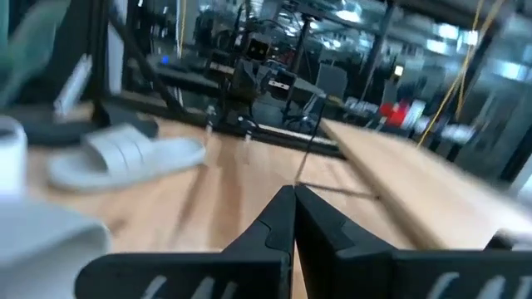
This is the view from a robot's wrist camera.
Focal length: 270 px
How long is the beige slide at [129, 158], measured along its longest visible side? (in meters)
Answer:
0.238 meters
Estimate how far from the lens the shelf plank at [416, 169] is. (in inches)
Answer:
14.3 inches
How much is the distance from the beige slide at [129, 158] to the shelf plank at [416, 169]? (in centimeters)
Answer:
40.8 centimeters
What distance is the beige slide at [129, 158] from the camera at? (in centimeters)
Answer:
39.5 centimeters
